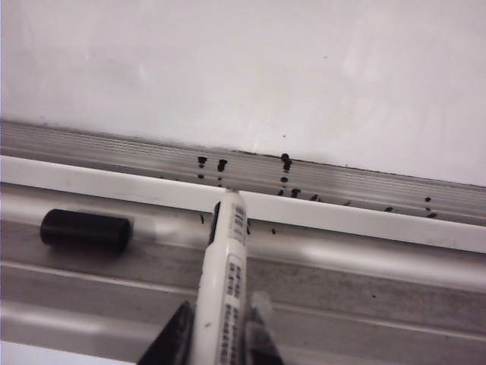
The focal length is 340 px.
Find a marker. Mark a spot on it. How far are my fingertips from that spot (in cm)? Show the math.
Where the fingertips would meet: pixel (215, 316), depth: about 9.6 cm
Marker: pixel (216, 341), depth: about 8.4 cm
Forward = object depth - fingertip depth = 8.4 - 9.6 = -1.2 cm
Right of the fingertips: about 0.2 cm
Down from the fingertips: about 0.2 cm
Straight-line distance = sqrt(forward^2 + right^2 + down^2) = sqrt((-1.2)^2 + 0.2^2 + 0.2^2) = 1.2 cm
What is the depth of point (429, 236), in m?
0.157
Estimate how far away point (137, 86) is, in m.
0.141
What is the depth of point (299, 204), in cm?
15.5
